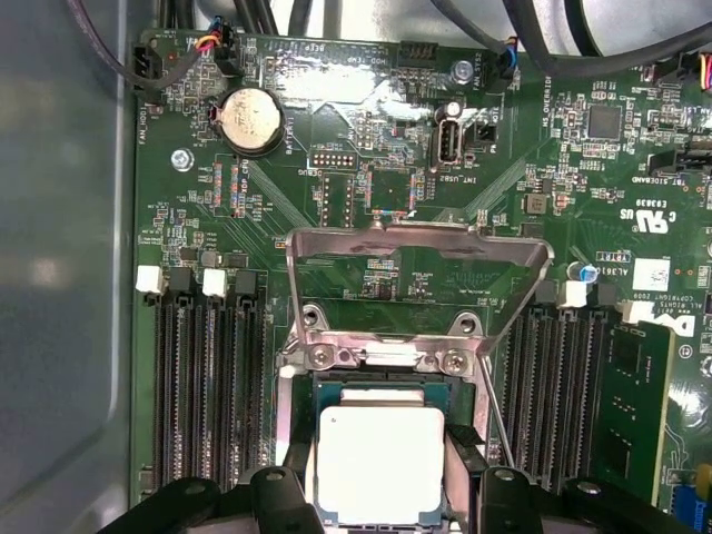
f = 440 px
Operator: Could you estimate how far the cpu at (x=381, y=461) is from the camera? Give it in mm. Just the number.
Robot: 152
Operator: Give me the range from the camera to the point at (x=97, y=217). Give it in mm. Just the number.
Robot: 137
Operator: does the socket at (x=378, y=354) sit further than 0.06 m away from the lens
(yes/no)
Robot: Yes
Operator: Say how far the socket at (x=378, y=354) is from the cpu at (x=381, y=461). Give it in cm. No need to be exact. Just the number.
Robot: 4
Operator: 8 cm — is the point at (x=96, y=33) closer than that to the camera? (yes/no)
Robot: No
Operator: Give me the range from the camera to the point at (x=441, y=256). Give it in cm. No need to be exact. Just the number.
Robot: 16
